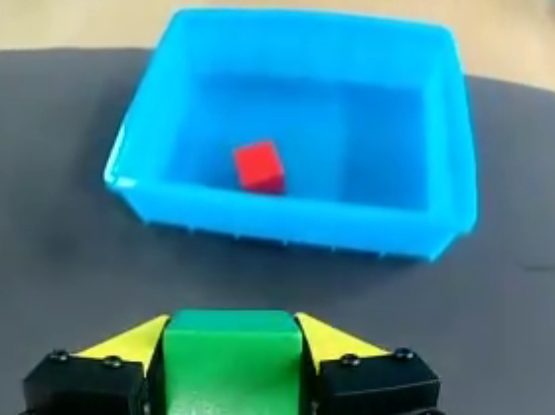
Q1. At what distance from the camera does the green cube at x=232, y=382 appear?
A1. approximately 97 mm

Q2. How much distance separates the camera from the blue plastic box at x=277, y=224?
A2. approximately 260 mm

Q3. Based on this photo, what's the distance between the blue plastic box at x=277, y=224 and point x=14, y=251?
A3. approximately 223 mm

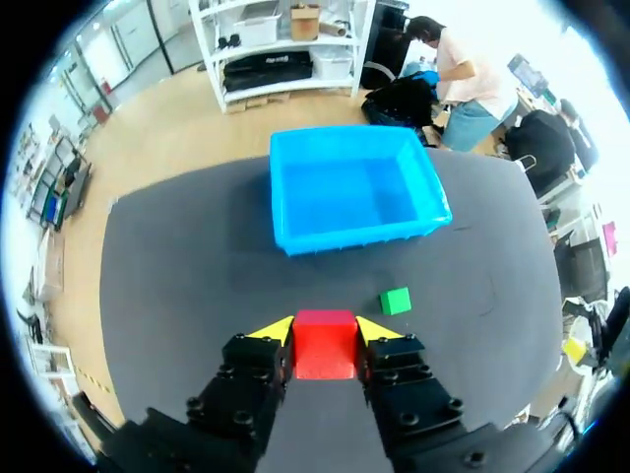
Q4. At what distance from the camera does the blue box at x=354, y=197 appear?
A4. approximately 313 mm

Q5. How much distance separates the camera from point x=390, y=282?
A5. approximately 280 mm

Q6. Based on this photo, what's the distance between point x=390, y=282 and the blue box at x=354, y=197?
A6. approximately 138 mm

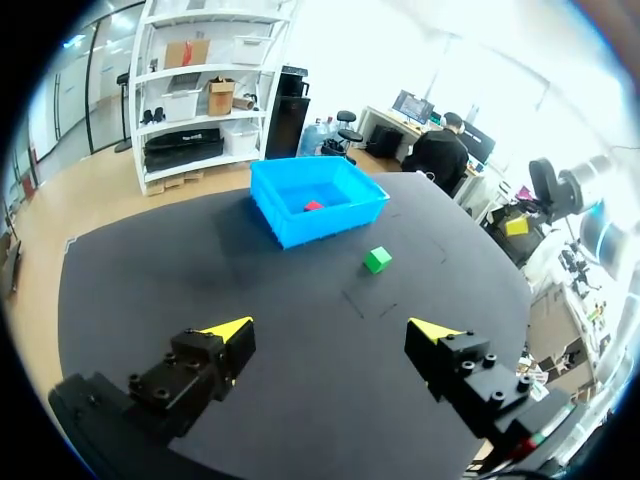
Q7. At what distance from the camera does point x=187, y=291 appear?
A7. approximately 232 mm

Q8. How much distance separates the camera from the box at x=290, y=231?
A8. approximately 302 mm

Q9. Based on this photo, what's the distance between the box at x=290, y=231 and point x=432, y=124?
A9. approximately 3070 mm

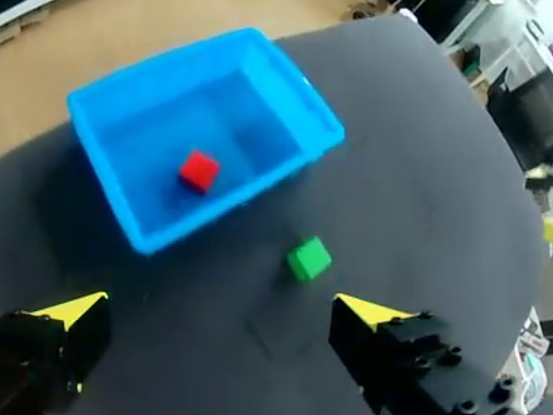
Q10. At what distance from the camera does the table at x=221, y=306 appear?
A10. approximately 285 mm

Q11. How much distance separates the camera from point x=86, y=412?
A11. approximately 210 mm

Q12. Based on this photo, what's the distance between point x=199, y=344 and the red cube at x=199, y=173?
A12. approximately 165 mm

